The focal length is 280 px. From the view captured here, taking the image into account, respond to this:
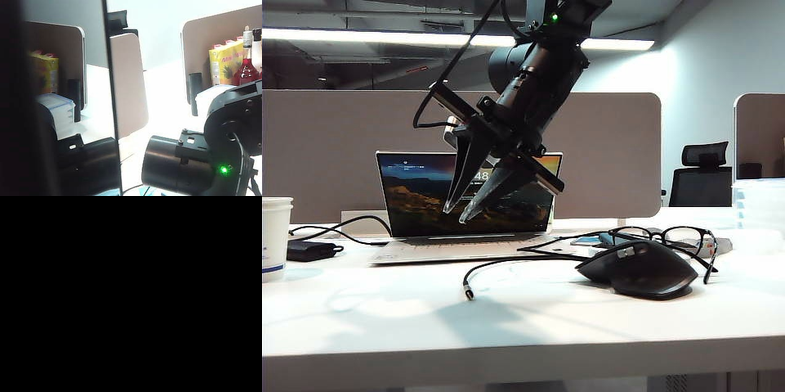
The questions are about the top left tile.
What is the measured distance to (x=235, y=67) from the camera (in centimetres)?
113.4

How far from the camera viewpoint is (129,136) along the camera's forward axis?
0.988 metres

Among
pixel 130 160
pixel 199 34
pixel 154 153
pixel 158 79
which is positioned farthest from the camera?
pixel 158 79

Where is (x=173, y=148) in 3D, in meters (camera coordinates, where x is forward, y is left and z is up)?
(0.304, -0.047, -0.055)

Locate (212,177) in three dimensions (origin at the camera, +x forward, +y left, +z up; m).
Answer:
(0.287, -0.085, -0.083)

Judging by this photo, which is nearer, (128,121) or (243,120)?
(243,120)

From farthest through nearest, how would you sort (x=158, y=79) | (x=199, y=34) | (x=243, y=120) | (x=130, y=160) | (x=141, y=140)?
1. (x=158, y=79)
2. (x=199, y=34)
3. (x=141, y=140)
4. (x=130, y=160)
5. (x=243, y=120)

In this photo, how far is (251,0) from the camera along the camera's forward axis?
77.88 inches

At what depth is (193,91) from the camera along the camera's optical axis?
1.093 meters

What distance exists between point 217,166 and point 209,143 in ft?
0.083

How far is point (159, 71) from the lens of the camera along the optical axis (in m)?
1.911

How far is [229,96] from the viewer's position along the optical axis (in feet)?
0.940

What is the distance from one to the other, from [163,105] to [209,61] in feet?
0.906

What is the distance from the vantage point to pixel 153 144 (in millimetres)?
309

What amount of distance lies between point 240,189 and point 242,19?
110.5 centimetres

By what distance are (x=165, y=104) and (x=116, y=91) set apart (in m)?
0.425

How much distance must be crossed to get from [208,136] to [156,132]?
0.717m

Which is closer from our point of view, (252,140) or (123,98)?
(252,140)

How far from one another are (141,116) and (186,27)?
364 millimetres

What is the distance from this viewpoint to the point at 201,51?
1.101 meters

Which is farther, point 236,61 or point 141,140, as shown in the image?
point 236,61

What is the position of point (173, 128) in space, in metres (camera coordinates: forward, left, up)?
(1.009, -0.152, -0.110)

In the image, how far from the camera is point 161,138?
1.040 feet
